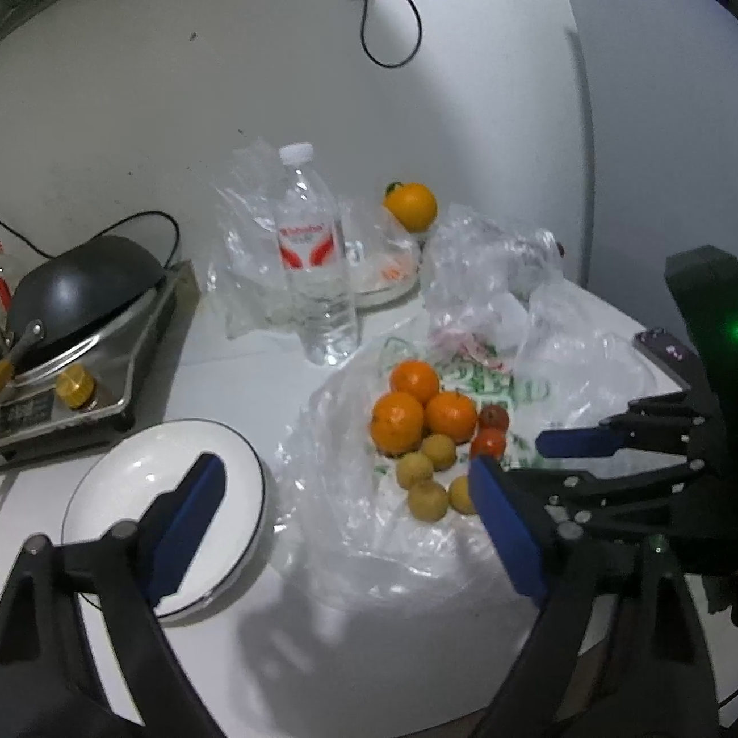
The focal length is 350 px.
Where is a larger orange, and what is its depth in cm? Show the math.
Pixel: (398, 419)
Edge pixels: (391, 454), (402, 392)
Span in the image = √((402 - 391)² + (454 - 392)²) = 63 px
Real span ≈ 4.5 cm
Depth = focal length × real span / span in the image = 350 × 4.5 / 63 = 25.0 cm
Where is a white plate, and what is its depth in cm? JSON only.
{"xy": [152, 460], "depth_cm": 26.3}
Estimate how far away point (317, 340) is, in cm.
36.2
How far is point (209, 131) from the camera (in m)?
0.495
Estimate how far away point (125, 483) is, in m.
0.243
